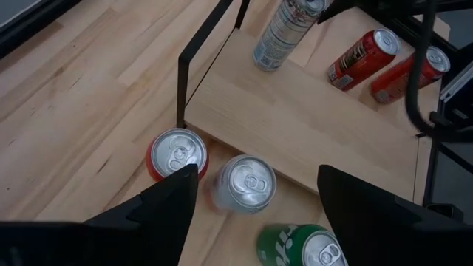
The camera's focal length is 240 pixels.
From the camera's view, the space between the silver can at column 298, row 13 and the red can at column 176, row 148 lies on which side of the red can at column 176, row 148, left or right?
right
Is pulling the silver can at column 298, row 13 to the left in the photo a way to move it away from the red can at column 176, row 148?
no
